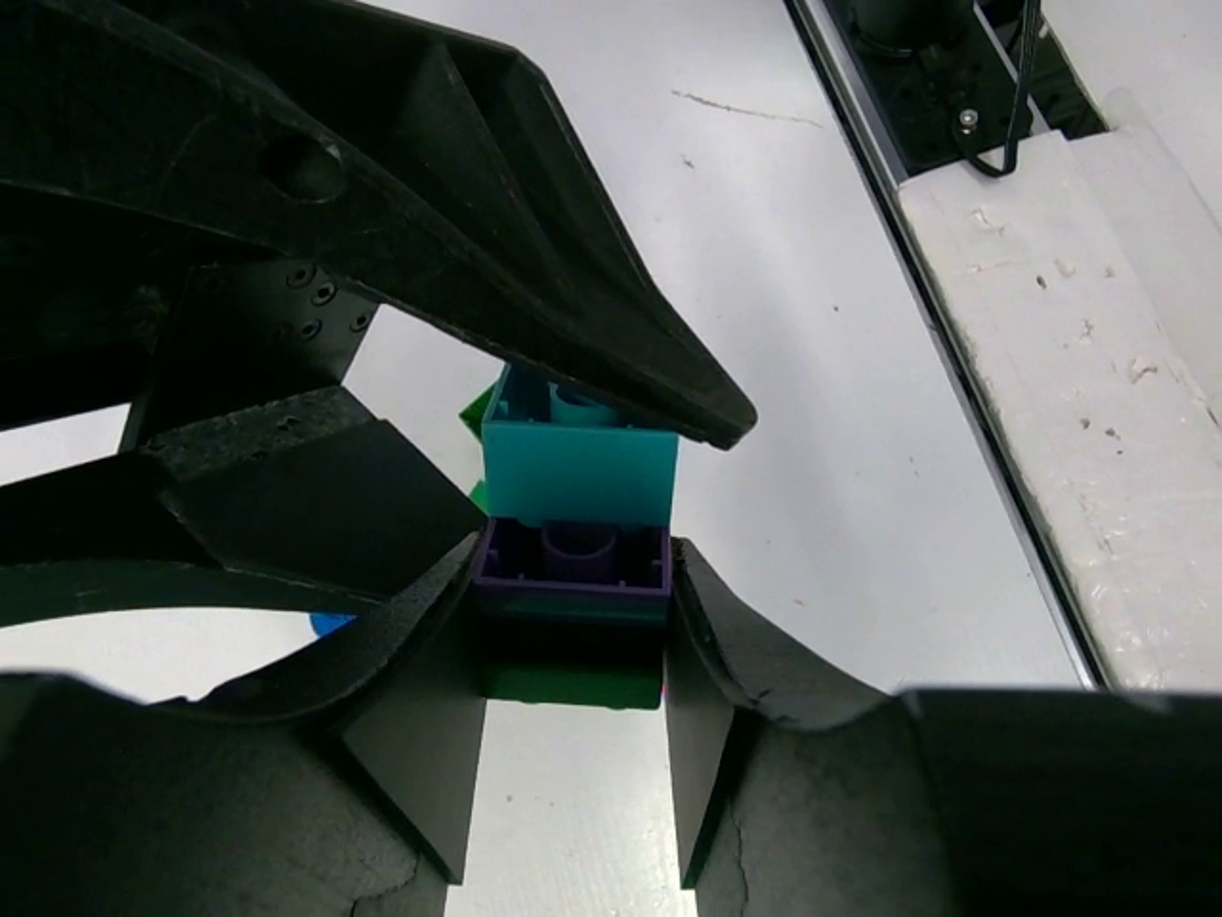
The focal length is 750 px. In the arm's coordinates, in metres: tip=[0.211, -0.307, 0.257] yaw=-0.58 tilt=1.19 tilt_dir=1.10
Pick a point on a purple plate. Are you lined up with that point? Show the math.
Purple plate: at (575, 558)
Spot straight below the gripper: (578, 551)
Gap right in the image ≈ 0.007 m
Gap up in the image ≈ -0.005 m
Image right, in the arm's axes = (cos(yaw), sin(yaw)) = (cos(-0.58), sin(-0.58)) = (0.836, -0.548)
Image up, in the arm's axes = (-sin(yaw), cos(yaw)) = (0.548, 0.836)
Move = gap right × image right + gap up × image up = 0.007 × (0.836, -0.548) + (-0.005) × (0.548, 0.836) = (0.003, -0.008) m
New position = tip + move = (0.211, -0.307) + (0.003, -0.008) = (0.214, -0.315) m
Distance to move = √(0.003² + (-0.008)²) = 0.009 m
Lined up (within 0.02 m)? 0.009 < 0.02, so yes
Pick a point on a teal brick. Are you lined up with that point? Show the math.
Teal brick: at (577, 461)
Spot straight below the gripper: (578, 551)
Gap right in the image ≈ 0.009 m
Gap up in the image ≈ 0.010 m
Image right, in the arm's axes = (cos(yaw), sin(yaw)) = (cos(-0.58), sin(-0.58)) = (0.836, -0.548)
Image up, in the arm's axes = (-sin(yaw), cos(yaw)) = (0.548, 0.836)
Move = gap right × image right + gap up × image up = 0.009 × (0.836, -0.548) + 0.010 × (0.548, 0.836) = (0.013, 0.003) m
New position = tip + move = (0.211, -0.307) + (0.013, 0.003) = (0.224, -0.304) m
Distance to move = √(0.013² + 0.003²) = 0.013 m
Lined up (within 0.02 m)? 0.013 < 0.02, so yes
